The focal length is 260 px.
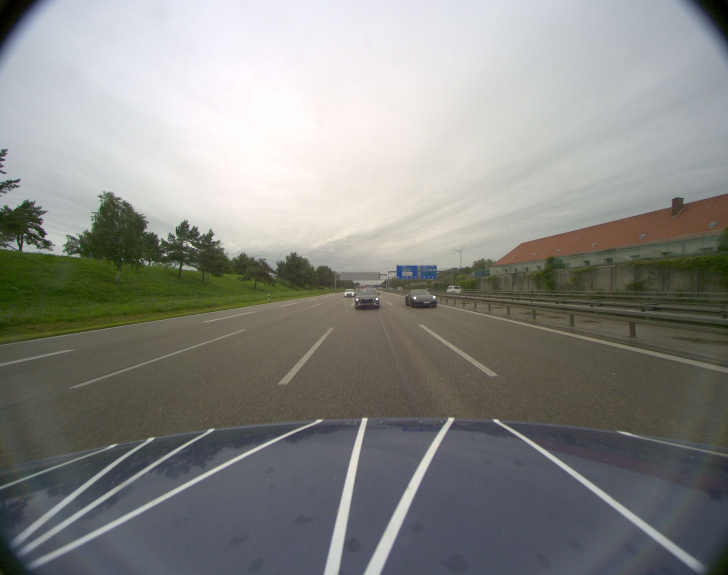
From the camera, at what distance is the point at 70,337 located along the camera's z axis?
10498mm

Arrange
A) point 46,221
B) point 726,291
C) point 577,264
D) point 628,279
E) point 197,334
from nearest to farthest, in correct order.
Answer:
point 197,334
point 726,291
point 628,279
point 46,221
point 577,264

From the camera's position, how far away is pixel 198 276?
46.2m

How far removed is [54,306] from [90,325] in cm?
636

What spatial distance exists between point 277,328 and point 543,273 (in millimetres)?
43276

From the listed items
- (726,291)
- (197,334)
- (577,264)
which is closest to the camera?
(197,334)

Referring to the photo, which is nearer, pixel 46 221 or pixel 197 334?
pixel 197 334

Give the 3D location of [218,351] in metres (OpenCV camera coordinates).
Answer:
(-4.12, 1.72, 7.18)

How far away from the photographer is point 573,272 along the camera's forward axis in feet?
113

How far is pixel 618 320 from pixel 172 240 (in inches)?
1893

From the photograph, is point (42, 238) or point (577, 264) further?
point (577, 264)

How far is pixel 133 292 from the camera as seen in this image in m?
26.8

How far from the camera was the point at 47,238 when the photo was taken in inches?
1300

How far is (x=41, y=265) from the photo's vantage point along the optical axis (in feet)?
77.5

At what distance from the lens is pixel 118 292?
2520 centimetres

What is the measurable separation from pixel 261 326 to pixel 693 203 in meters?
51.5

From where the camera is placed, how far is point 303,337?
904 centimetres

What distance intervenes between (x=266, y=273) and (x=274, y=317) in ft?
157

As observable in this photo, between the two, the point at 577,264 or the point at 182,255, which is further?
the point at 577,264

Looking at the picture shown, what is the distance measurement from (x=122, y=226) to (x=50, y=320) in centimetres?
1807

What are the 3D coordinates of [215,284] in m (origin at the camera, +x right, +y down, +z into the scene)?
(-27.23, -1.12, 46.54)

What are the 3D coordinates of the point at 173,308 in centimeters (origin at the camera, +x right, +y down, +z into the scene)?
(-1612, 152, 2142)

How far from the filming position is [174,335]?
10210 mm
